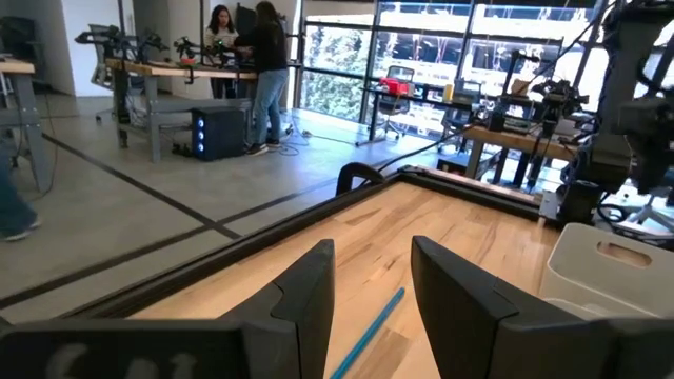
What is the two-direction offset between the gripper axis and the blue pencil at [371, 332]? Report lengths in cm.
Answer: Right: 1.9 centimetres and down: 18.8 centimetres.
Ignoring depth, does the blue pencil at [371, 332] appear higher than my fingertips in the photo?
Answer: No.
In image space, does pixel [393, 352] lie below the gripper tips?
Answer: Yes.
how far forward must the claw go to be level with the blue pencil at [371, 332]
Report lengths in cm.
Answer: Approximately 17.4 centimetres.
